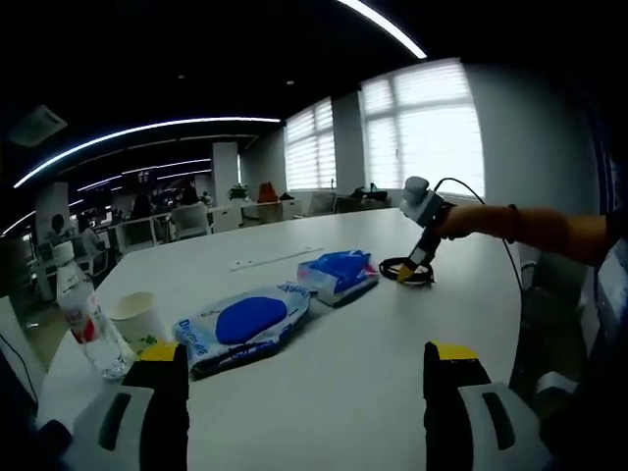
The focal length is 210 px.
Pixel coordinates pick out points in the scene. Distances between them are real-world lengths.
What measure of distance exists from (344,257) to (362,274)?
4.5 centimetres

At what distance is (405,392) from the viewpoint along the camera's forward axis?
155 mm

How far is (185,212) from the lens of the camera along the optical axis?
2546 mm

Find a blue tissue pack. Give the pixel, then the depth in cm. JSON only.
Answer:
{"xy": [341, 271], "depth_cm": 35.0}

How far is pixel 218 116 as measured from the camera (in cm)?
346.0

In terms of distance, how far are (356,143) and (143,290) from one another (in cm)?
334.2

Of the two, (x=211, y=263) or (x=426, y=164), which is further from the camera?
(x=426, y=164)

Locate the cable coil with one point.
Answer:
(392,272)

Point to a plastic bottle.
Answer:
[85,325]

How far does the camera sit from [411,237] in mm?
748

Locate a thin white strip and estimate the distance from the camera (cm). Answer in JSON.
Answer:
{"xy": [275, 258], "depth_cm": 58.6}

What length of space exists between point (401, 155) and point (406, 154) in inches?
3.34

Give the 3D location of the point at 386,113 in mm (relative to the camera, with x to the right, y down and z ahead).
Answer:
(1099, -1976, 2416)

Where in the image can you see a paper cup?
(135, 321)

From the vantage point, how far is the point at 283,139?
14.913 feet

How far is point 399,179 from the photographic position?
8.391 ft

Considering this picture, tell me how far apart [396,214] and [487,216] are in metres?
1.249

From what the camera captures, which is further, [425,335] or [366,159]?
[366,159]

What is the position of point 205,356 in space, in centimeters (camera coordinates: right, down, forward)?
(-12.2, 12.5, 19.4)

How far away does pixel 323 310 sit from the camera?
324mm

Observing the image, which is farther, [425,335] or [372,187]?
[372,187]

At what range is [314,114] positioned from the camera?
364.3cm
